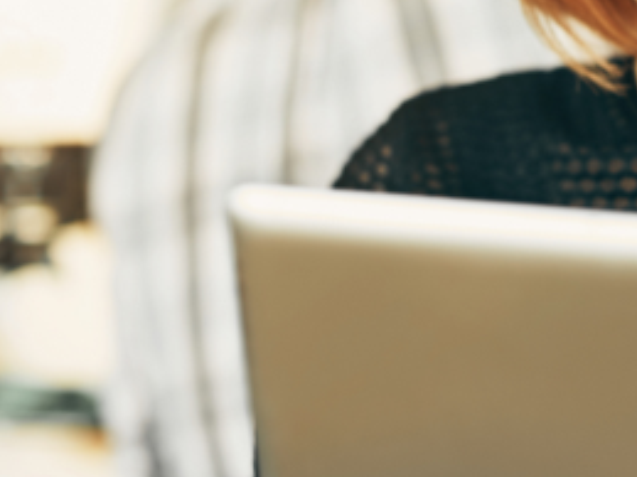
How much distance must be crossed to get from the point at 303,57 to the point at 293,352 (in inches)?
33.9

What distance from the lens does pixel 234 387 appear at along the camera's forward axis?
1320 millimetres

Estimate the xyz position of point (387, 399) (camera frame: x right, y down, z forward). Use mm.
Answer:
(23, 53, 464)

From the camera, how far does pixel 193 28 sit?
4.52ft

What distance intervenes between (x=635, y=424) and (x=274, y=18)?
96cm

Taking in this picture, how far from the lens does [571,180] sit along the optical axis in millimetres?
786

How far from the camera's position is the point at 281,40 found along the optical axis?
4.36ft

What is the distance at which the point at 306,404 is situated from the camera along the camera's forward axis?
0.49 m

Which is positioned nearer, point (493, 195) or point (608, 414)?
point (608, 414)

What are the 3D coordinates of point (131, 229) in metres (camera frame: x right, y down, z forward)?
(-0.17, -0.01, 1.36)

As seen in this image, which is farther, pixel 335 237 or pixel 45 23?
pixel 45 23

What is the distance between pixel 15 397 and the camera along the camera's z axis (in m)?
1.55

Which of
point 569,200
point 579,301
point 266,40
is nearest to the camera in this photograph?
point 579,301

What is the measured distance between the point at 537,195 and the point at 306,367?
1.16 ft

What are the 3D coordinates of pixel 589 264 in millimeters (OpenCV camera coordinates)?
(81, 8, 415)

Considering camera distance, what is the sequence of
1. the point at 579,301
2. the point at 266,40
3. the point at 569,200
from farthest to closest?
the point at 266,40 > the point at 569,200 > the point at 579,301

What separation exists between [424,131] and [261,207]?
1.28ft

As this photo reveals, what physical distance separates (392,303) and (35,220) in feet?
3.56

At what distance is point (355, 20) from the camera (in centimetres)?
126

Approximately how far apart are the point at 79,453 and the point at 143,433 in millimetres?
206

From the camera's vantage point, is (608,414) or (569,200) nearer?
(608,414)

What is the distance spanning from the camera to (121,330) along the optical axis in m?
1.39

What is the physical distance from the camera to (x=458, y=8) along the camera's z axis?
1196 millimetres
